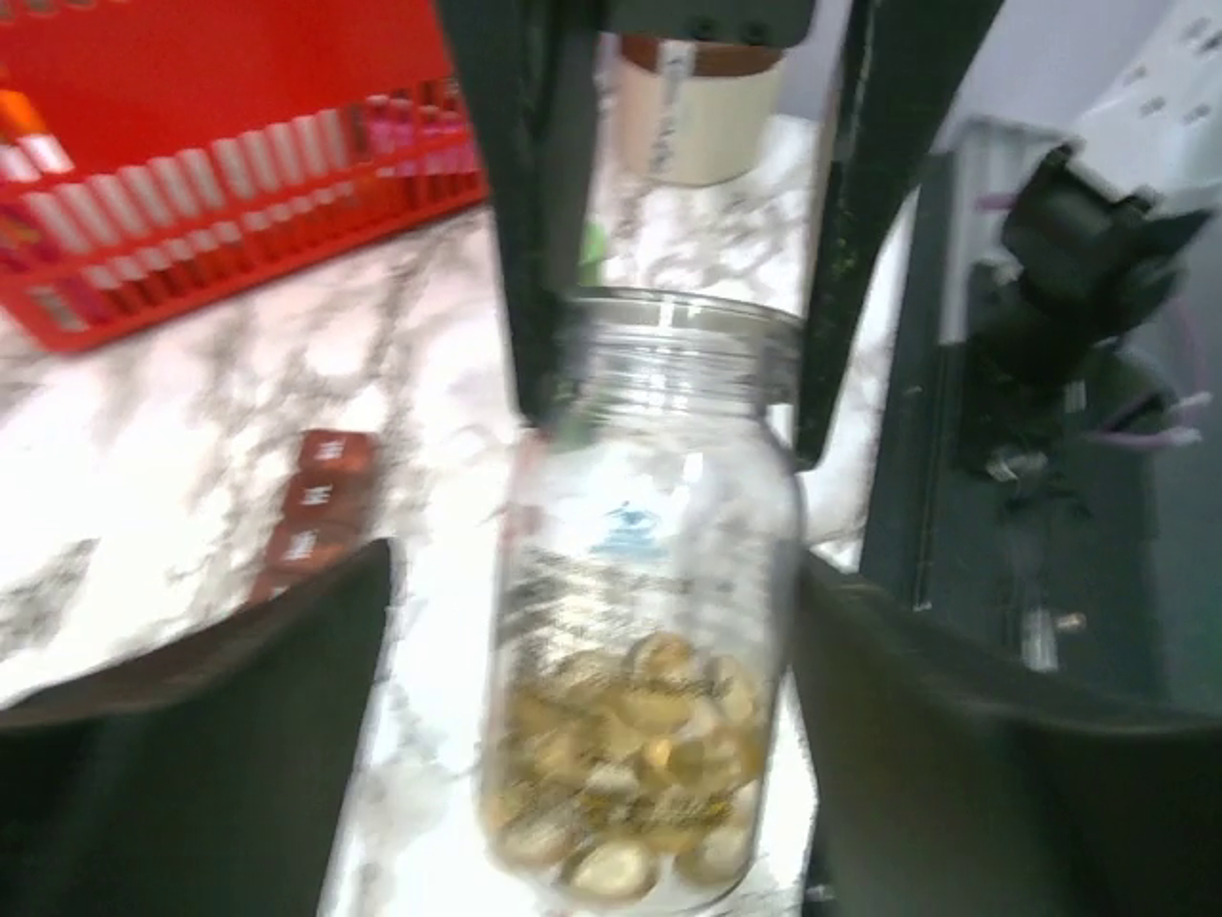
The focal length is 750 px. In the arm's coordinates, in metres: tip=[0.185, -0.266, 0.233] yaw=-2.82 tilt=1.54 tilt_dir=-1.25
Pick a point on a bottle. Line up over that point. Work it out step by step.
Bottle: at (652, 545)
Spot straight below the gripper: (584, 561)
Error right in the picture ≈ 0.010 m
Error up in the picture ≈ -0.018 m (measured in the arm's xy plane; from this camera angle, the point appears above the landing spot)
Picture right, in the arm's axes = (cos(yaw), sin(yaw)) = (cos(-2.82), sin(-2.82)) = (-0.949, -0.316)
Picture up, in the arm's axes = (-sin(yaw), cos(yaw)) = (0.316, -0.949)
Move = error right · picture right + error up · picture up = 0.010 · (-0.949, -0.316) + (-0.018) · (0.316, -0.949) = (-0.015, 0.014) m
Target = tip + move = (0.185, -0.266) + (-0.015, 0.014) = (0.170, -0.252) m
Length of the move = √((-0.015)² + 0.014²) = 0.021 m
Lined up already (within 0.02 m)? 0.021 ≥ 0.02, so no
